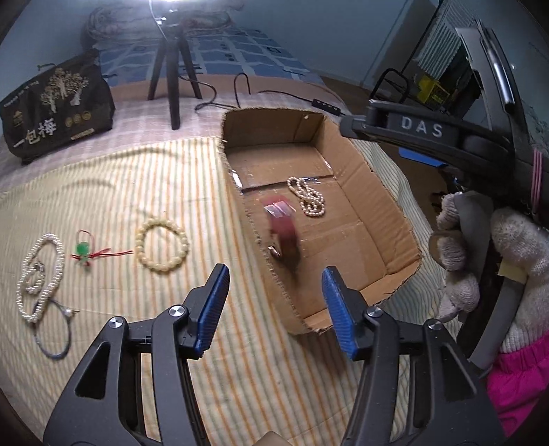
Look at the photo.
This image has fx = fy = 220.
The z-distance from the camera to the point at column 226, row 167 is 8 inches.
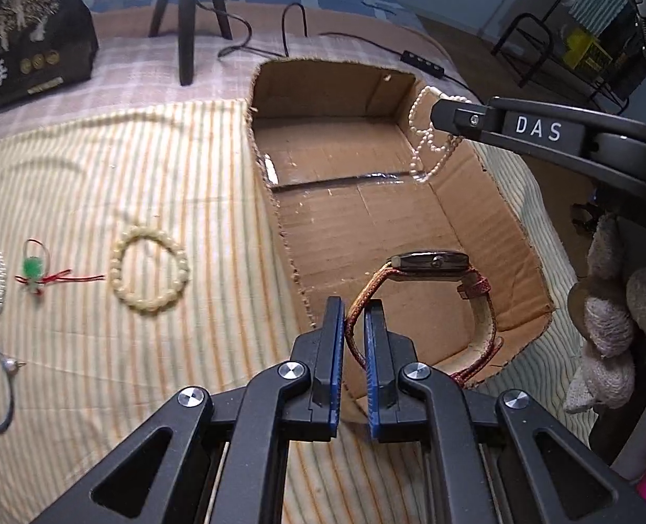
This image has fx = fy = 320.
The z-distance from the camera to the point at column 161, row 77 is 11 inches.
